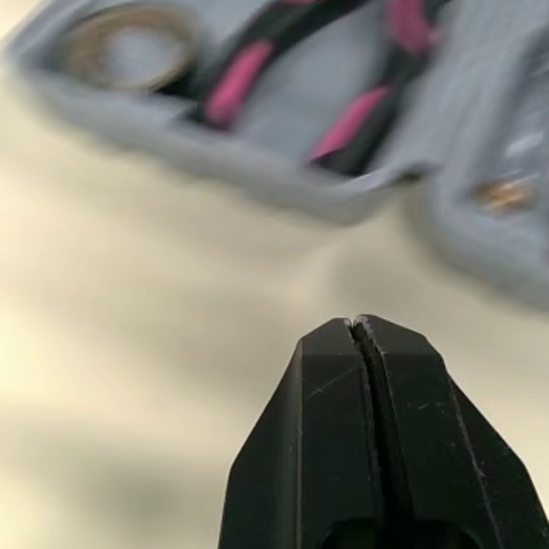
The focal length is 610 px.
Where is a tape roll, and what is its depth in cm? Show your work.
Position in the image: (88, 40)
Opposite edges: (63, 44), (199, 48)
Size in pixels = √((199 − 63)² + (48 − 44)²) = 136 px
True size ≈ 4.1 cm
Depth = focal length × true size / size in pixels = 610 × 4.1 / 136 = 18.4 cm
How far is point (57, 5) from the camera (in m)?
0.184
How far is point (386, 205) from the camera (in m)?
0.168
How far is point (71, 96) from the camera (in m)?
0.170
